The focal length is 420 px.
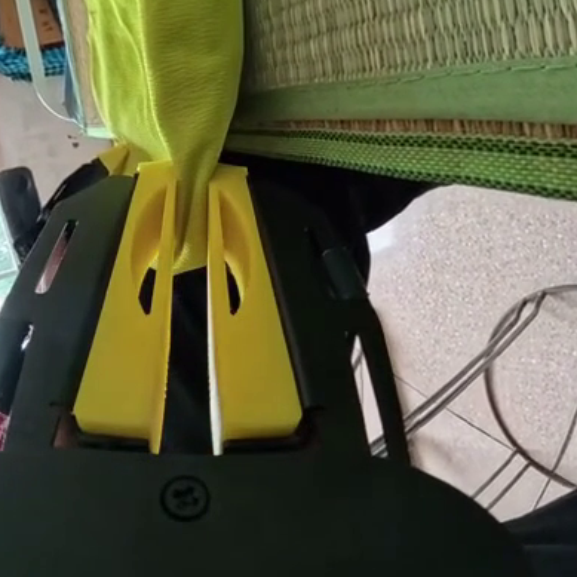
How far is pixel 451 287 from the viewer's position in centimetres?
76.0

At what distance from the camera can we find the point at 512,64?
77 mm

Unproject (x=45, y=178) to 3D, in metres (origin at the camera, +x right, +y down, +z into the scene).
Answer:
(-1.550, -0.651, 2.290)

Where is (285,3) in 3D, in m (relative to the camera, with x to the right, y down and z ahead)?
(0.003, -0.098, 0.124)

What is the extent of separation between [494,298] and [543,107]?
2.253ft

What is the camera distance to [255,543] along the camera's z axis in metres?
0.050

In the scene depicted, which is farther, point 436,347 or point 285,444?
point 436,347

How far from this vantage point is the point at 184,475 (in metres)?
0.054

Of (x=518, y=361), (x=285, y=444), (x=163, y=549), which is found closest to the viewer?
(x=163, y=549)

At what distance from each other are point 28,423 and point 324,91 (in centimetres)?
12.2

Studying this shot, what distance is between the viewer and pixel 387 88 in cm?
10.6

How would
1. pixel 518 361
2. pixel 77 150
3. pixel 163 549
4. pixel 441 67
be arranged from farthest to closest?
pixel 77 150, pixel 518 361, pixel 441 67, pixel 163 549

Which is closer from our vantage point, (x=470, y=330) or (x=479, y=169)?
(x=479, y=169)

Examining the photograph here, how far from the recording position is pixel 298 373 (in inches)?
2.97

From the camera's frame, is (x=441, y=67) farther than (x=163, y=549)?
Yes

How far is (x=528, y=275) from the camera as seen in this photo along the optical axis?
622 millimetres

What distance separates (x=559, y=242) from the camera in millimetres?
558

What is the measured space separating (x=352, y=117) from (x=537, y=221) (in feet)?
1.879

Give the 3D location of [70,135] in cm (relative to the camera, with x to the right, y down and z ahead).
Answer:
(-137.8, -93.4, 226.6)

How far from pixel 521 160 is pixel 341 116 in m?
0.058

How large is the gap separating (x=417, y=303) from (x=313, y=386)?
81.8cm

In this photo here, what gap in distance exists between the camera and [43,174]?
2279 mm

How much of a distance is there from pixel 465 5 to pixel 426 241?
2.364ft
